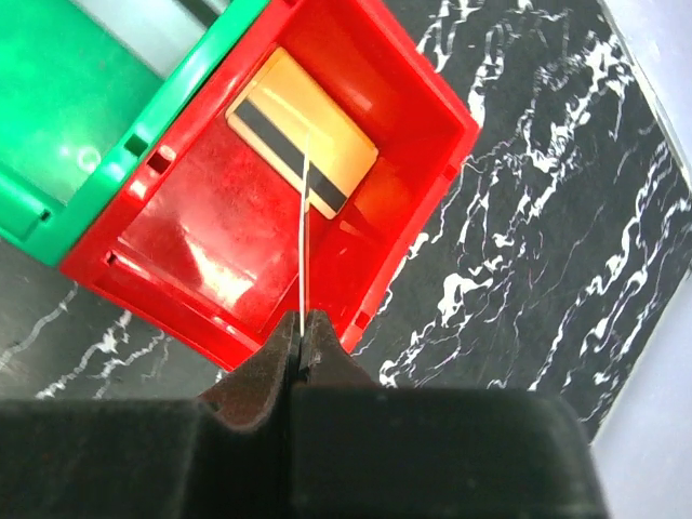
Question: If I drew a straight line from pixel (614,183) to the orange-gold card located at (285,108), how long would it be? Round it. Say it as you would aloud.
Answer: thirty-three centimetres

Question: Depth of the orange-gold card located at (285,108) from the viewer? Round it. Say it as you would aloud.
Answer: twenty-seven centimetres

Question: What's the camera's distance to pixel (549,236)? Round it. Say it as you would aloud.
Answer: forty centimetres

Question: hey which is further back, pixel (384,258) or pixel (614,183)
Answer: pixel (614,183)

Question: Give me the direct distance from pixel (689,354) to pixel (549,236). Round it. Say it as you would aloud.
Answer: twenty-four centimetres

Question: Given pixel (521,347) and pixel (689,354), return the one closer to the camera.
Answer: pixel (521,347)

